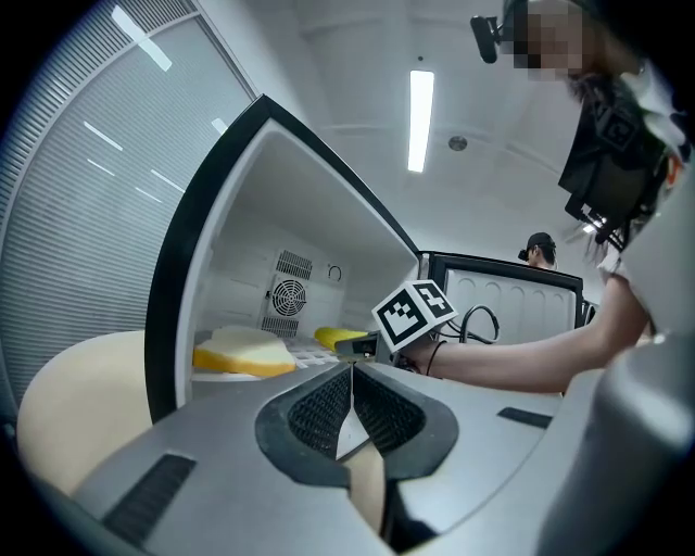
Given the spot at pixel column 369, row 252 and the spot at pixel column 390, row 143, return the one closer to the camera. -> the spot at pixel column 369, row 252
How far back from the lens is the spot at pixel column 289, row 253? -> about 0.34 m
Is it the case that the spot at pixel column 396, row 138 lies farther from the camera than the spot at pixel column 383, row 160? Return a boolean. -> false
